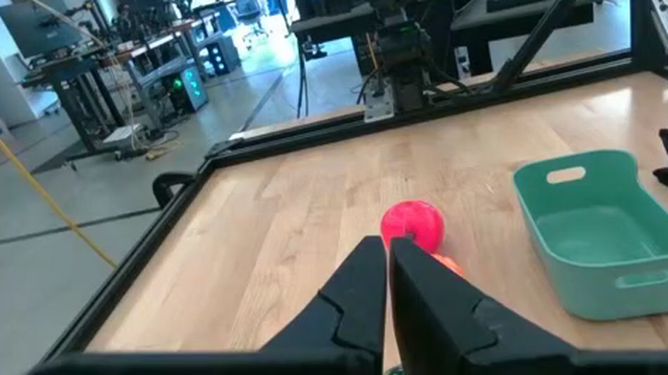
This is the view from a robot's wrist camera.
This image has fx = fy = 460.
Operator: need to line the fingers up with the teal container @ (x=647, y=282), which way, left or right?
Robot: It's right for the teal container @ (x=647, y=282).
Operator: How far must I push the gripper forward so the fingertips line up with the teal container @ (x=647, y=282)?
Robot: About 16.4 centimeters along the axis.
